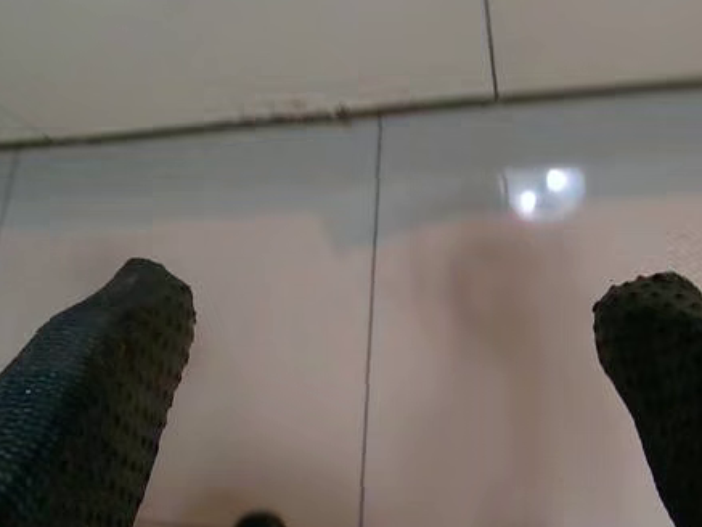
What's the length of the vector from the point at (397, 474) to the point at (664, 307) (centimeters)?
61.3
Find the depth of the point at (664, 307). Measure in centimeters.
8.5
how far away is the point at (341, 339) from the camera in this shot
Measure in centimeters.
72.1
Please verify whether the lens is less than 70 centimetres from the point at (142, 145). Answer yes or no.
No.
